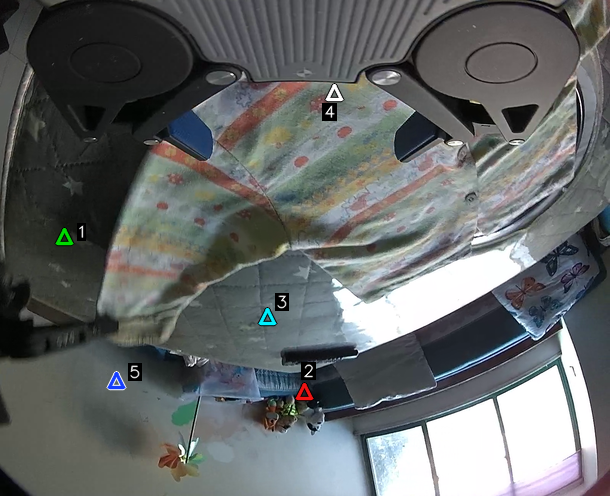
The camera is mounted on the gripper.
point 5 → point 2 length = 1339 millimeters
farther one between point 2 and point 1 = Point 2
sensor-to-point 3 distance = 380 millimeters
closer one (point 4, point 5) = Point 4
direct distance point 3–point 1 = 280 millimeters
